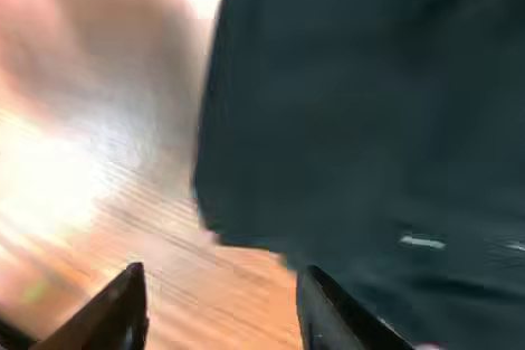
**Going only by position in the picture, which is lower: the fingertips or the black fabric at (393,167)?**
The fingertips

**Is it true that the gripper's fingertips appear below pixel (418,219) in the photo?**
Yes

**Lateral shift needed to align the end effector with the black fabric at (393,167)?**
Right 8.7 cm

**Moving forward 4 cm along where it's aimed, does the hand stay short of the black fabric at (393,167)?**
Yes

